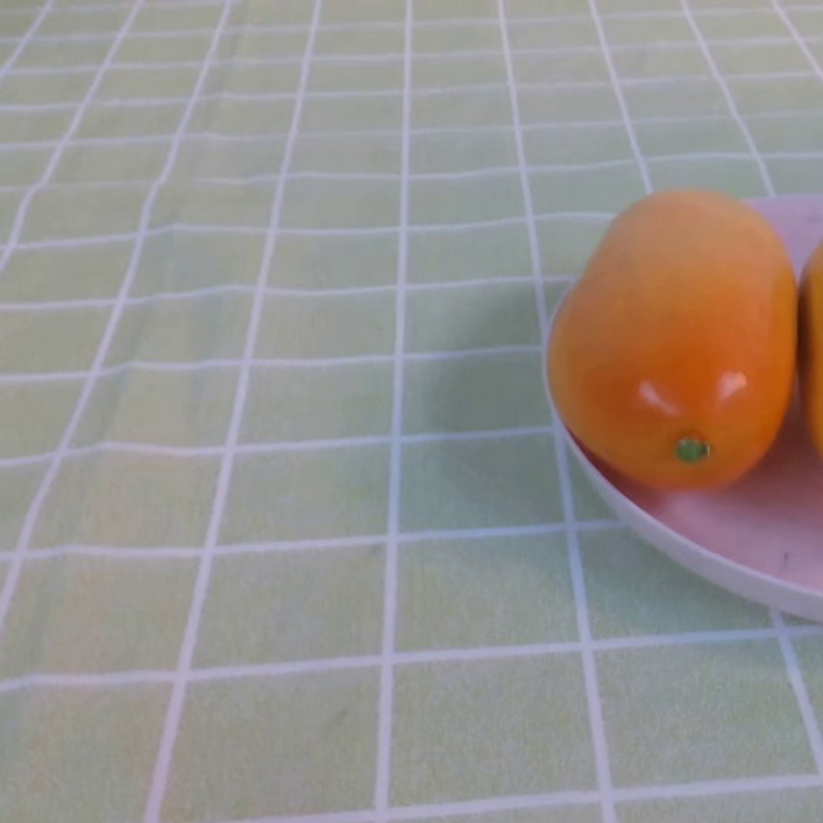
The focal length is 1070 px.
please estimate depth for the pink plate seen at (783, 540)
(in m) Around 0.283 m
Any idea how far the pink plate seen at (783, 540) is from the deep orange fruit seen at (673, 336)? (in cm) Around 6.6 cm
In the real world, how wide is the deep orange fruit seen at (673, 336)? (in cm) Around 6.5 cm
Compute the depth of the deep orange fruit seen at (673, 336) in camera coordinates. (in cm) Around 25.7 cm
